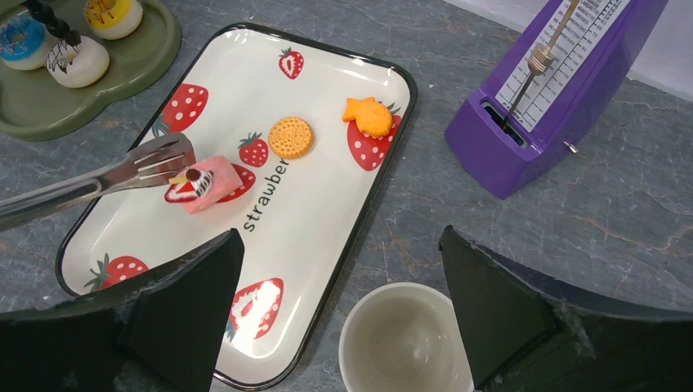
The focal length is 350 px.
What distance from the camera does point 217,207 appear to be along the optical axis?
14.21 inches

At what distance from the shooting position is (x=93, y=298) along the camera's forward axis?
7.9 cm

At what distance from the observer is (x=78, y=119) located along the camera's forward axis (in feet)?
1.34

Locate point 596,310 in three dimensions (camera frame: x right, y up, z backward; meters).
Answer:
(0.047, -0.021, -0.065)

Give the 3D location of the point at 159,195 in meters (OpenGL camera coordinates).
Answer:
(-0.195, 0.002, -0.371)

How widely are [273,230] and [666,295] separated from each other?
352 millimetres

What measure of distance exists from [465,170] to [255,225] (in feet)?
0.71

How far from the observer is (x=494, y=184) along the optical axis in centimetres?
33.2

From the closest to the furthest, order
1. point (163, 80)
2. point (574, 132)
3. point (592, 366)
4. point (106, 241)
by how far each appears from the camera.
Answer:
1. point (592, 366)
2. point (574, 132)
3. point (106, 241)
4. point (163, 80)

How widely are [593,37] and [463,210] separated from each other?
173 mm

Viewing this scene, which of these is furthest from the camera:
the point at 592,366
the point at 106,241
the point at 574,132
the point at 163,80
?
the point at 163,80

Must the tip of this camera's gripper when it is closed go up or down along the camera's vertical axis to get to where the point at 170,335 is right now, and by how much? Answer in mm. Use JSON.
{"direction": "down", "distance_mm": 18}

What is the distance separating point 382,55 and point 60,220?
1.315 ft

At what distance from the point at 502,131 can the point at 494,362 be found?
0.24 meters

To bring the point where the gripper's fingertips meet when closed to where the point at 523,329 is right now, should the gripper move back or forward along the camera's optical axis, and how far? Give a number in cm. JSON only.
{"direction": "back", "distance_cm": 6.7}

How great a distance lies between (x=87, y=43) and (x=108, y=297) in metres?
0.48

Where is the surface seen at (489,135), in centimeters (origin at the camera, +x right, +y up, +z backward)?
(12.5, 5.3, -30.4)

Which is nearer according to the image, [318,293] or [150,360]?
[150,360]

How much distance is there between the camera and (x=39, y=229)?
37.2 centimetres

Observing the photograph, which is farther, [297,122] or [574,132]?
[297,122]

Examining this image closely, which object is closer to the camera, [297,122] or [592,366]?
[592,366]

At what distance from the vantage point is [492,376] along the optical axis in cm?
10.0

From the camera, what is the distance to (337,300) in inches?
12.60

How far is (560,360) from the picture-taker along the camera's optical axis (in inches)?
2.68

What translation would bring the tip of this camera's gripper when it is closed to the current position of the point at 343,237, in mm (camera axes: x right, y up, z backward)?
(0, -22, -188)

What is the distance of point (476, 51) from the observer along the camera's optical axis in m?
0.41

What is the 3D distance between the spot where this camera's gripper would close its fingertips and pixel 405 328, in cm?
18.7
